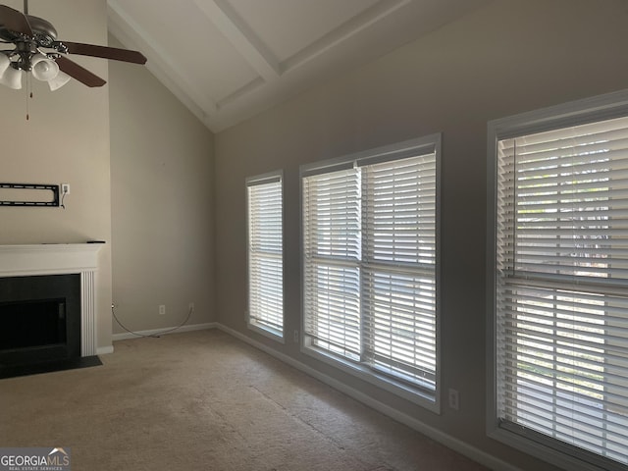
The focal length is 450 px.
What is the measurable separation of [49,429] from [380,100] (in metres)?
3.21

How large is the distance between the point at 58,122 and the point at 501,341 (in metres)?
4.51

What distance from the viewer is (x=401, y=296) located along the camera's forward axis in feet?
10.3

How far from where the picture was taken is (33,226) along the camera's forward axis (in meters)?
4.43

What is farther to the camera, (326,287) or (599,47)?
(326,287)

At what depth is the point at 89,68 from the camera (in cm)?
460

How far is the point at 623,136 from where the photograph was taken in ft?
6.42

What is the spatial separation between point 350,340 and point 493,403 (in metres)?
1.36

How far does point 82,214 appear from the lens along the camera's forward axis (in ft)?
15.4

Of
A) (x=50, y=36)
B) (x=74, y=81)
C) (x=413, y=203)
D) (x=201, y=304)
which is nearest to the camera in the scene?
(x=50, y=36)

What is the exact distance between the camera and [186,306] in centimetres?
595

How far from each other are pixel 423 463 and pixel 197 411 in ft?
5.46

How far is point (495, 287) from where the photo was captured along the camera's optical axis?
2.46 meters

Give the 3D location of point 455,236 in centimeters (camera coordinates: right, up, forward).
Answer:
(85, -1, 269)

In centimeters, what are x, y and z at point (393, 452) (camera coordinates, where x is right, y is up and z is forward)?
(48, -130, 270)

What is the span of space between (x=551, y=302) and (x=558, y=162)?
27.2 inches

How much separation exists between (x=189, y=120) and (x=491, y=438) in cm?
503

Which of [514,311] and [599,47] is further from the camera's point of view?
[514,311]

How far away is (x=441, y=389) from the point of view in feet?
9.22

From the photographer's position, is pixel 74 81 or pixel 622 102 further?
pixel 74 81

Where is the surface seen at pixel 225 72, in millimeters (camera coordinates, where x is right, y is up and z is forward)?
(-949, 1745, 4805)

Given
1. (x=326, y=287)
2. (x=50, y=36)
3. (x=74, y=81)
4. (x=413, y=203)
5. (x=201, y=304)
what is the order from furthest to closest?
(x=201, y=304), (x=74, y=81), (x=326, y=287), (x=413, y=203), (x=50, y=36)

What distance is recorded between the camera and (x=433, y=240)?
2.88m
